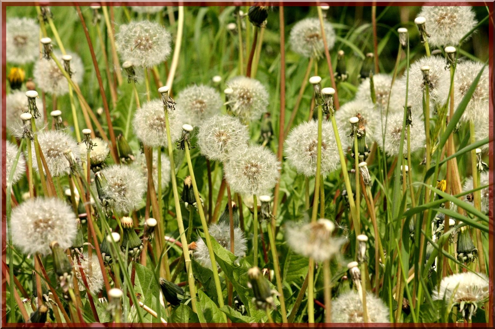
Query: Estimate depth: the dandelion bud at column 130, row 239. I need it in millimeters.
Result: 569
Query: will need to grip the dandelion bud at column 130, row 239, how wide is it
I need it in millimeters.
Result: 12
Query: Is the dandelion seed at column 42, row 225 more than 71 millimetres wide, edge to edge? (Y/N)
Result: N
Query: longest dimension the dandelion bud at column 130, row 239
I need it in millimeters.
Result: 32
